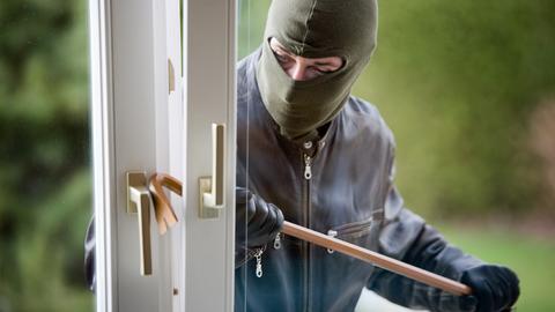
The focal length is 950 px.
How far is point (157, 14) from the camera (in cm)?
142.0
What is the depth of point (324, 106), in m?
1.534
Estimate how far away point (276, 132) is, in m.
1.525
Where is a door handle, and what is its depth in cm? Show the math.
Position in the image: (142, 216)
Edge pixels: (135, 171), (148, 274)
Size in pixels = sqrt((148 - 135)^2 + (274 - 171)^2) = 104 px
True size: about 15.5 cm
Distance from the camera = focal length * true size / size in pixels = 950 * 15.5 / 104 = 141.6 cm
